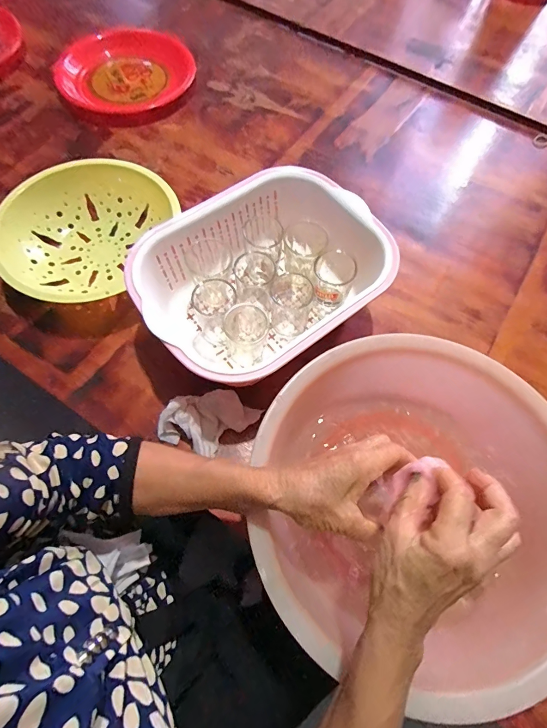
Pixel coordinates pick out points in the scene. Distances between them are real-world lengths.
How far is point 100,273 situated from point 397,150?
568mm

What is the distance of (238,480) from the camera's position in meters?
0.305

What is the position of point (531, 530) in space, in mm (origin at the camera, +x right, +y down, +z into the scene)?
(268, 173, 385)

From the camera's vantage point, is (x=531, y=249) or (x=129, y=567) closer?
(x=129, y=567)

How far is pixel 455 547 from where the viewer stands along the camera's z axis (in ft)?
0.792

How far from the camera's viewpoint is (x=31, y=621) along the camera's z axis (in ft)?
0.765

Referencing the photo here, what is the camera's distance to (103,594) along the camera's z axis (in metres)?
0.300

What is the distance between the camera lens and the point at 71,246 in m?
0.585

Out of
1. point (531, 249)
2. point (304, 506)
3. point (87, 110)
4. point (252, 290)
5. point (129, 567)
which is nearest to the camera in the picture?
point (304, 506)

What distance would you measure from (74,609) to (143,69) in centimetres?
93.7

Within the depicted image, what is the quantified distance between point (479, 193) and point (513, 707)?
69.6 centimetres

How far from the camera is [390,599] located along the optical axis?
0.824ft

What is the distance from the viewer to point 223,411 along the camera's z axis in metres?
0.462

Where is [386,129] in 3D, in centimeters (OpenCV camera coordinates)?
(21.7, -45.0, 71.0)

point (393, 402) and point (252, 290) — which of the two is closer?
point (393, 402)

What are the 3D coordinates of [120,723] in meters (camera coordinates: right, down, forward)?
(-0.098, 0.230, 0.237)

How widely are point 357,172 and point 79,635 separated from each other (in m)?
0.731

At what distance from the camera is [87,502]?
30.2 centimetres

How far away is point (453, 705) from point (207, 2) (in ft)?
4.197

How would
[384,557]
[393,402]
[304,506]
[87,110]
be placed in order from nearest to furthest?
1. [384,557]
2. [304,506]
3. [393,402]
4. [87,110]

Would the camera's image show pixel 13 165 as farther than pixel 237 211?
Yes

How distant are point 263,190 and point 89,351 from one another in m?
0.326

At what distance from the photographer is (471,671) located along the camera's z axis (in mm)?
313
